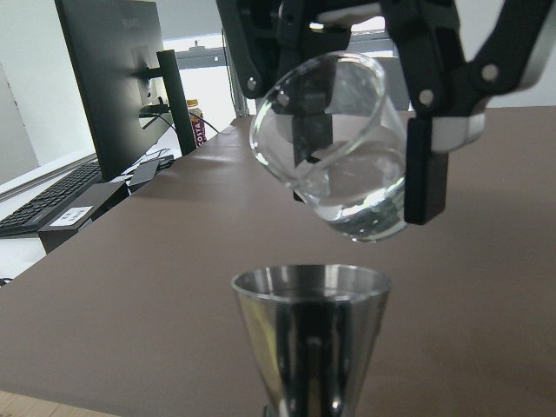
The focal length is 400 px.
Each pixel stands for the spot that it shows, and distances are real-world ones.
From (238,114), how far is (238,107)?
0.91 inches

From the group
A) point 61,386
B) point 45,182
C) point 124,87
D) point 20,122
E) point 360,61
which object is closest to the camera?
point 360,61

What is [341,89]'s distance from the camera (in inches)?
5.50

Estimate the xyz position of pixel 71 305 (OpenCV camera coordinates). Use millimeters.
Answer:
(-245, 112, 478)

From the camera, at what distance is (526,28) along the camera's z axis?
10.3 cm

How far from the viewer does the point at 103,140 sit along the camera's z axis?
0.739 m

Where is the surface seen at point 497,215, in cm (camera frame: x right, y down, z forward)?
(30.0, 0.7, 55.4)

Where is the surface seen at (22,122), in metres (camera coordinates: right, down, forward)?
(-1.218, -0.418, 1.913)

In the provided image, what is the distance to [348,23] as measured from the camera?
0.502ft

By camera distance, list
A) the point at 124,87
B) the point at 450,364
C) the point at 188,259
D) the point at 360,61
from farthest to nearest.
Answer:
the point at 124,87
the point at 188,259
the point at 450,364
the point at 360,61

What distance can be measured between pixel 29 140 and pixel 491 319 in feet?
7.059

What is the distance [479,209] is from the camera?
0.577 meters

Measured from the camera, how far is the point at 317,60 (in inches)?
5.49

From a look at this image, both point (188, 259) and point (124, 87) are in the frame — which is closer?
point (188, 259)

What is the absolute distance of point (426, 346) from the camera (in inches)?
14.33

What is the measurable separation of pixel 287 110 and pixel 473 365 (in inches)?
11.79

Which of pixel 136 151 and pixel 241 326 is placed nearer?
pixel 241 326

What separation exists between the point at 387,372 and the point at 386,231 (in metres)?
0.237

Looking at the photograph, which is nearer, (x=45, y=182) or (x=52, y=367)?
(x=52, y=367)

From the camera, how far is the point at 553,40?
0.357 feet

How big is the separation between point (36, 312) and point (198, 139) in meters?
0.841

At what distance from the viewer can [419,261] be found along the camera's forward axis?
1.571 feet

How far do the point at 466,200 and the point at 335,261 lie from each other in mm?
249
